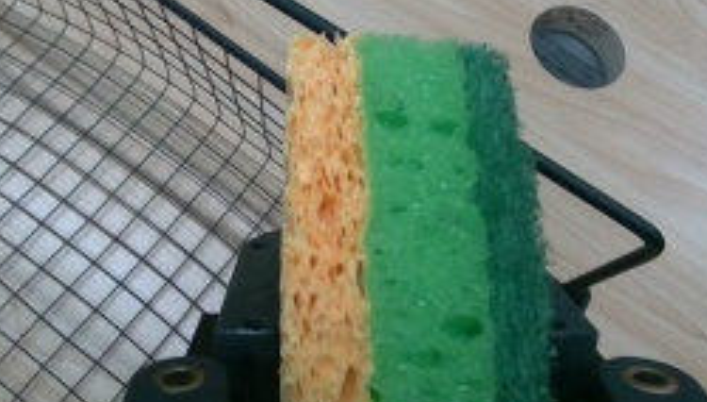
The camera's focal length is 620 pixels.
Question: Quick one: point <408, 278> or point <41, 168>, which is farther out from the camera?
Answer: point <41, 168>

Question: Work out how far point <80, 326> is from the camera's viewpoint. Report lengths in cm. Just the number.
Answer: 21.4

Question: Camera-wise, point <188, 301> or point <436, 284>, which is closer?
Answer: point <436, 284>

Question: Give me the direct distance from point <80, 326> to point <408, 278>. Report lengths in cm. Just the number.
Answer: 18.6

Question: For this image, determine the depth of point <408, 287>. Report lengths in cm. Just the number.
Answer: 6.4

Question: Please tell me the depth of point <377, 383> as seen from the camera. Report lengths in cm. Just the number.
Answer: 6.1

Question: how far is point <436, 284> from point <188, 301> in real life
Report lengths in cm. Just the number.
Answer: 17.8

